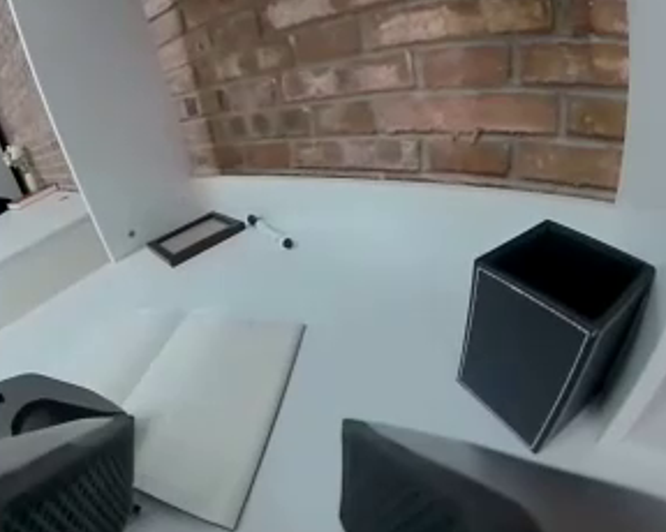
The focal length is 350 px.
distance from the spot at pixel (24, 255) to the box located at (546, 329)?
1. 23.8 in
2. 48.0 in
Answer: 2. 48.0 in
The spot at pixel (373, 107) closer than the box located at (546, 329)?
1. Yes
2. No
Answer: 2. No
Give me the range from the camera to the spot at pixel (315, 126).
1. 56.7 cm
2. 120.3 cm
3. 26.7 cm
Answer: 1. 56.7 cm
